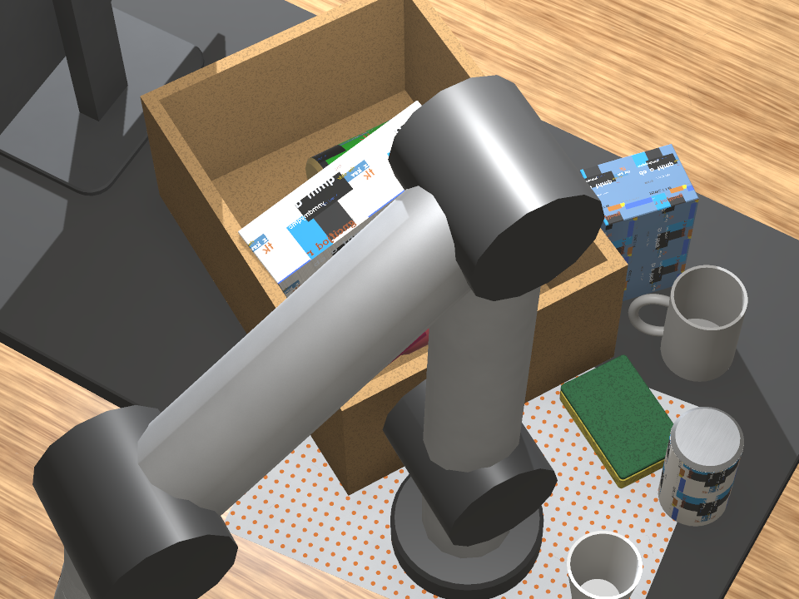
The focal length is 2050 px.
Looking through the camera, the can near 700,466 is about 1.82 m away.
Going straight from the mug near 703,307 to the box near 647,215 covers 0.14 m.
Measured from the camera, the box near 647,215 is 1.93 m away.
The scene depth at the spot at pixel 48,85 is 2.19 m.
Measured from the camera, the sponge near 619,419 is 1.95 m away.
Measured from the camera, the spot at pixel 201,160 is 2.09 m away.
